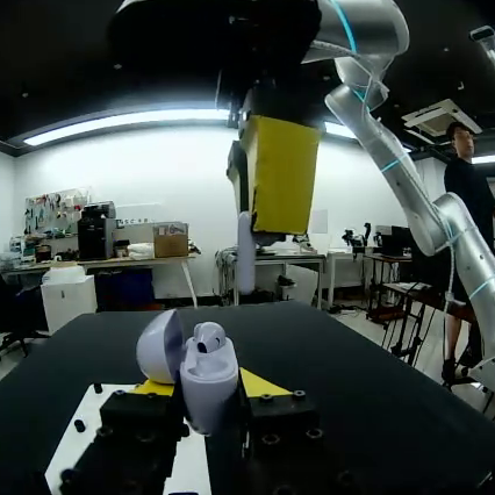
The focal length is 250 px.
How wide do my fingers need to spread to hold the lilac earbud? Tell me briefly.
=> The lilac earbud is roughly 0.015 metres across.
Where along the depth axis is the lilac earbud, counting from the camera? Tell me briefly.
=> The lilac earbud sits 0.109 metres from the camera.
